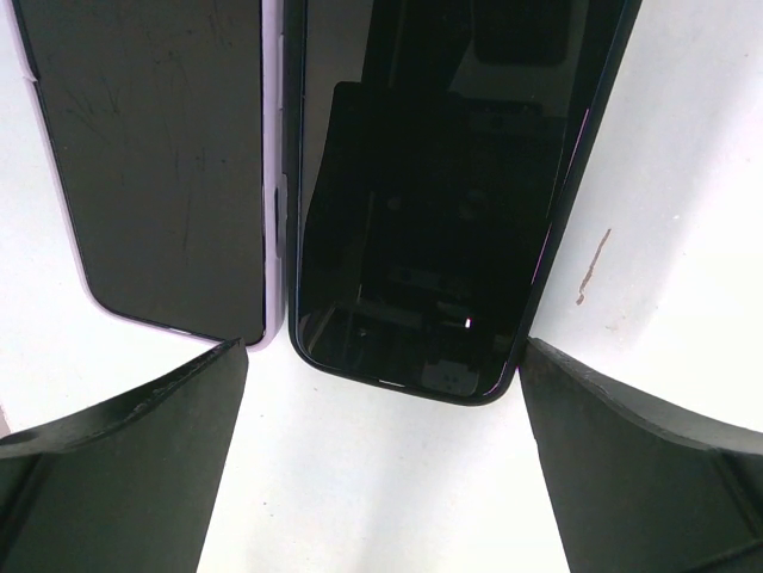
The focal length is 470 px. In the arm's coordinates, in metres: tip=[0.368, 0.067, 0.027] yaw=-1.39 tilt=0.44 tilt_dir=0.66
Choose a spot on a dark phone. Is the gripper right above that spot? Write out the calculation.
Dark phone: pixel (435, 176)
Where the gripper would land: (381, 342)
Gap right in the picture: about 0.015 m
Gap up in the picture: about 0.054 m
Picture right, in the arm's axes = (cos(yaw), sin(yaw)) = (cos(-1.39), sin(-1.39)) = (0.180, -0.984)
Picture up, in the arm's axes = (-sin(yaw), cos(yaw)) = (0.984, 0.180)
Move = gap right * picture right + gap up * picture up = 0.015 * (0.180, -0.984) + 0.054 * (0.984, 0.180) = (0.056, -0.005) m
Target = tip + move = (0.368, 0.067) + (0.056, -0.005) = (0.424, 0.062) m
Length of the move = sqrt(0.056^2 + (-0.005)^2) = 0.056 m
Lined up (within 0.02 m)? 0.056 >= 0.02, so no
